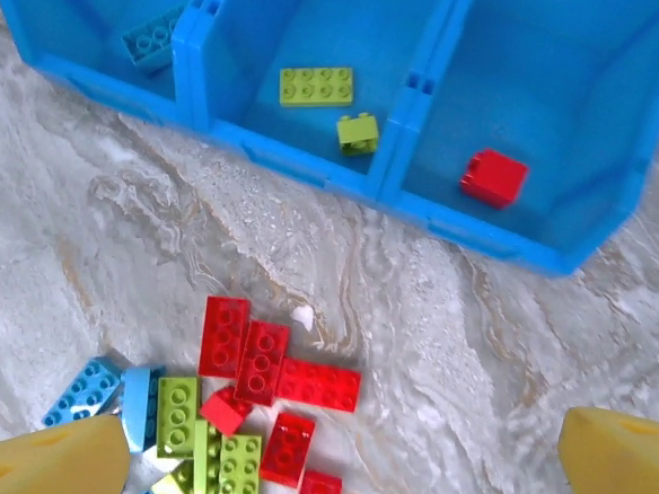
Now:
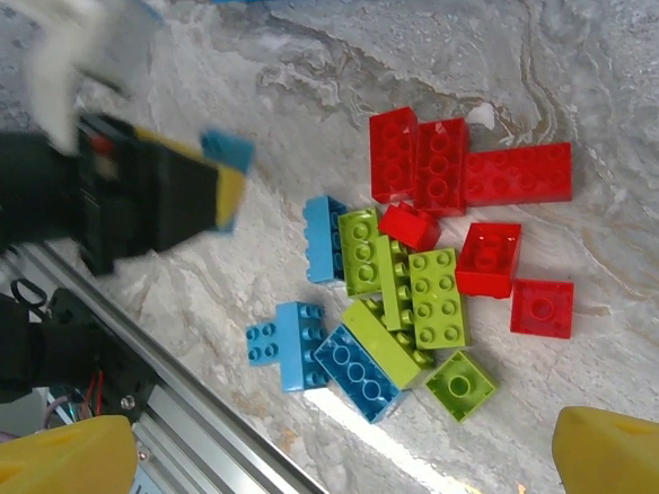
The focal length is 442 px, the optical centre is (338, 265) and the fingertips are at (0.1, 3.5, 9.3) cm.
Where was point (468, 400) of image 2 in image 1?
out of view
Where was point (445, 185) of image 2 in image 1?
[263, 382]
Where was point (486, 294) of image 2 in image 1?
[280, 483]
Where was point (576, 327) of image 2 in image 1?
out of view
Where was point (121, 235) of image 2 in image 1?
out of view
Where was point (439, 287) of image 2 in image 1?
[244, 470]
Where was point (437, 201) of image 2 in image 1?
[254, 395]
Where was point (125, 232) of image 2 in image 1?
out of view
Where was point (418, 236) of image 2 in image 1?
[233, 427]
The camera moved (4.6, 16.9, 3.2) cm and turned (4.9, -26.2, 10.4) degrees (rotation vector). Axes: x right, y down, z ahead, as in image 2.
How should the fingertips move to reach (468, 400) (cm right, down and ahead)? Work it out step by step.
Match in image 1: out of view, so can't triangulate
Estimated depth ≈ 26.8 cm
Right of the camera = (x - centre x) · depth / focal length = (468 - 338) · 26.8 / 442 = 7.9 cm
Down from the camera = (y - centre y) · depth / focal length = (400 - 265) · 26.8 / 442 = 8.2 cm
From the fingertips = (right, down, depth) - fingertips = (7.9, 8.2, 26.8) - (0.1, 3.5, 9.3) = (7.8, 4.7, 17.5) cm
Between the fingers? no
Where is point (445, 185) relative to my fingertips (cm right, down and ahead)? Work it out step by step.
Match in image 1: (263, 382)
Lens distortion: small
With the camera's turn undone = (263, 382) rotated by (-4.9, 26.2, -10.4) degrees = (498, 423)
Disparity in y = 423 - 185 = 238 px
Pixels from centre = 423 - 265 = 158 px
Depth = (focal length · move down - pixels from centre · move ahead) / disparity = (442 · 16.9 - 158 · 3.2) / 238 = (7469.8 - 505.6) / 238 = 6964.2 / 238 = 29.3 cm
Right of the camera = (x - centre x) · depth / focal length = (445 - 338) · 29.3 / 442 = 7.1 cm
Down from the camera = (y - centre y) · depth / focal length = (185 - 265) · 29.3 / 442 = -5.3 cm
From the fingertips = (right, down, depth) - fingertips = (7.1, -5.3, 29.3) - (0.1, 3.5, 9.3) = (7.0, -8.8, 20.0) cm
Between the fingers? no
